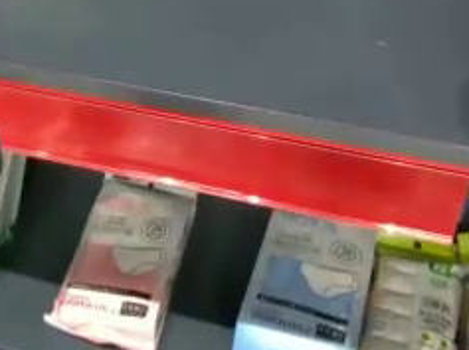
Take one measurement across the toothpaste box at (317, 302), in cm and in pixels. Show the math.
Real size ≈ 11.6 cm
Edge pixels: (248, 289), (362, 311)
Size in the image = √((362 - 248)² + (311 - 289)²) = 116 px
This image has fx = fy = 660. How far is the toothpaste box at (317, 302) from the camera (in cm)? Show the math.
Distance from the camera = focal length × real size / size in the image = 660 × 11.6 / 116 = 66.0 cm
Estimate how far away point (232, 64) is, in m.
0.334
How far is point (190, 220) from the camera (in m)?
0.762
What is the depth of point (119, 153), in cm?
33.1
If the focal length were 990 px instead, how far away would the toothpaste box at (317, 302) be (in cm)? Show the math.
Distance from the camera = focal length × real size / size in the image = 990 × 11.6 / 116 = 99.0 cm
